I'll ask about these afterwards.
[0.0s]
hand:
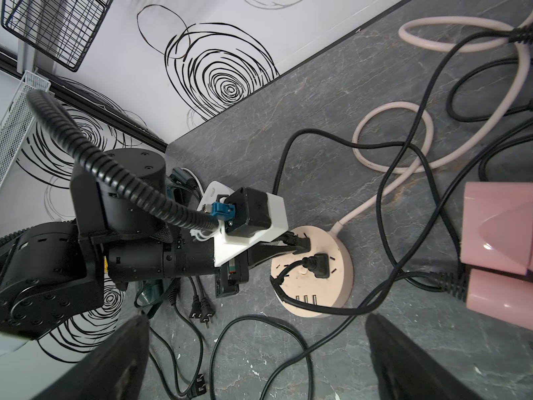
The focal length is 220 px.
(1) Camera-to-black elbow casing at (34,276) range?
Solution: Approximately 15.9 centimetres.
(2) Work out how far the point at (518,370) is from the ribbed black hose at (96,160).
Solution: Approximately 32.1 centimetres.
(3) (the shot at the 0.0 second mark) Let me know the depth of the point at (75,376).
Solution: Approximately 6.0 centimetres.
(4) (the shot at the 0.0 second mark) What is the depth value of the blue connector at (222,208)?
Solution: Approximately 16.8 centimetres.
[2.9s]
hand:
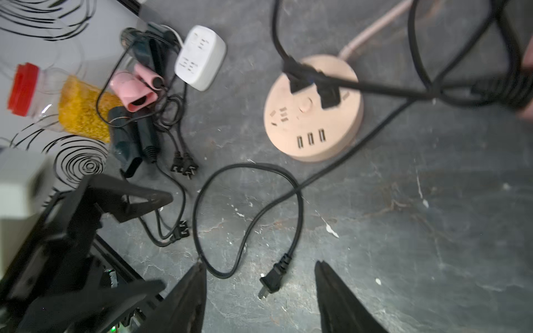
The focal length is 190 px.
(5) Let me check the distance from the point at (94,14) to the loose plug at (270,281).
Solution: Approximately 87.2 centimetres.
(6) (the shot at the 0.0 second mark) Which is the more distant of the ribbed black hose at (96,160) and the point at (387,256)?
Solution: The point at (387,256).
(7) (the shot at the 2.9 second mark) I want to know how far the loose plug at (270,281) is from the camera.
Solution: Approximately 20.5 centimetres.
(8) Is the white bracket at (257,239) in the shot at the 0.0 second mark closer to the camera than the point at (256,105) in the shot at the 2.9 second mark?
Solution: Yes.
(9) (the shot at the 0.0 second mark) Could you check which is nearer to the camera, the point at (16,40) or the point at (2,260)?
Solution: The point at (2,260).
